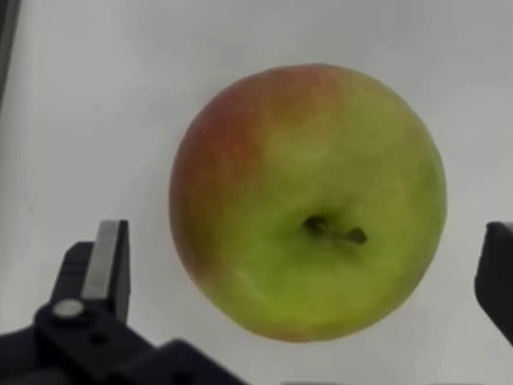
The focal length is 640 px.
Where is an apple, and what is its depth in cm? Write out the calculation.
Pixel: (307, 199)
Edge pixels: (299, 65), (315, 340)
Size in pixels = sqrt((315 - 299)^2 + (340 - 65)^2) = 275 px
Real size: about 6.4 cm
Distance = focal length * real size / size in pixels = 640 * 6.4 / 275 = 14.9 cm
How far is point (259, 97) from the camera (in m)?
0.144
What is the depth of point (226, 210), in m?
0.143
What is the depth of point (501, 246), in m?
0.148
